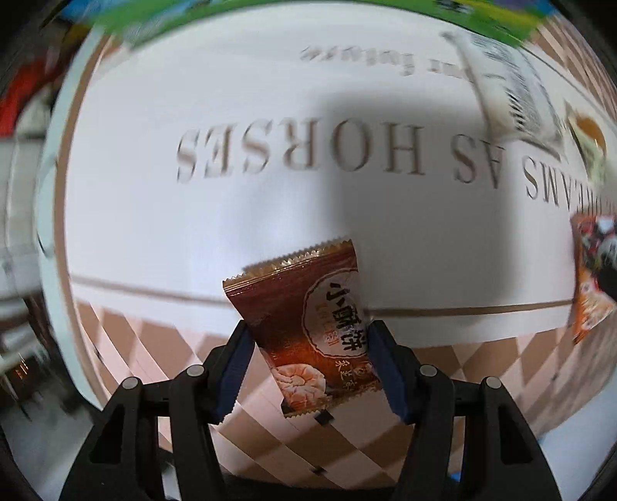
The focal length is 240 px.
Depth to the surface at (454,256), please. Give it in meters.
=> The depth is 0.110 m.
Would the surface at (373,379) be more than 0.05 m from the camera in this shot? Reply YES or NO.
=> YES.
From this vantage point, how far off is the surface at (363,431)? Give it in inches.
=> Roughly 5.4 in from the viewpoint.
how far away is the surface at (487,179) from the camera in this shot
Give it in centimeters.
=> About 10.0 cm.
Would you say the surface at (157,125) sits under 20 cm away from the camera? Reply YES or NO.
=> YES.
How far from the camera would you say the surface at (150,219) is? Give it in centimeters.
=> About 12.5 cm.
